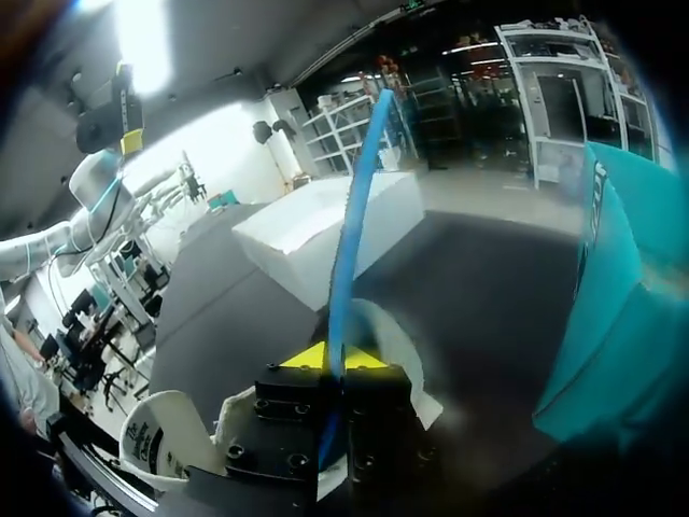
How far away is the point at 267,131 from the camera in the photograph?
3.944m

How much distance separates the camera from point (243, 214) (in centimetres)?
132.5

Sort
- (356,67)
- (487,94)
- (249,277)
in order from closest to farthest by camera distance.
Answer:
(249,277) < (487,94) < (356,67)

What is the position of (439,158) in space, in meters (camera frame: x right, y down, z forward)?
(1.861, -1.835, 3.545)

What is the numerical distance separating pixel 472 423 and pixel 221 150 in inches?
191.23

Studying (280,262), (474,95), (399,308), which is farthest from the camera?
(474,95)

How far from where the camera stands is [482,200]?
188.8 cm

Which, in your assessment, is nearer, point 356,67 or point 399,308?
point 399,308

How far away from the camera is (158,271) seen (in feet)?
8.974

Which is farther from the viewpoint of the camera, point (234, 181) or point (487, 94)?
point (234, 181)

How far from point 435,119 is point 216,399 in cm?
534.8

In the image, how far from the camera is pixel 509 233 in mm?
287

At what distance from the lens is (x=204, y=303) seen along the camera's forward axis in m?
0.498

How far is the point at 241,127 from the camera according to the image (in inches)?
149.12

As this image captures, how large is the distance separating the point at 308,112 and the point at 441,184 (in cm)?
368.7

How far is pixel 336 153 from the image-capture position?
4.159 metres

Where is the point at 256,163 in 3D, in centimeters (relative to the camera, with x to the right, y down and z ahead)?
(-164.0, -196.8, 413.5)

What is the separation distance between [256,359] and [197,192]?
5.101ft

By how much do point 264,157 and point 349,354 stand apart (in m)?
4.867

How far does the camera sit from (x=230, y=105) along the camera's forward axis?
11.528 ft

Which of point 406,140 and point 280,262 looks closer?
point 280,262

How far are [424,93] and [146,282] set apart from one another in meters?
6.420

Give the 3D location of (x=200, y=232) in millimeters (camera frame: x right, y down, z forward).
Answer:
(-1164, -237, 1682)
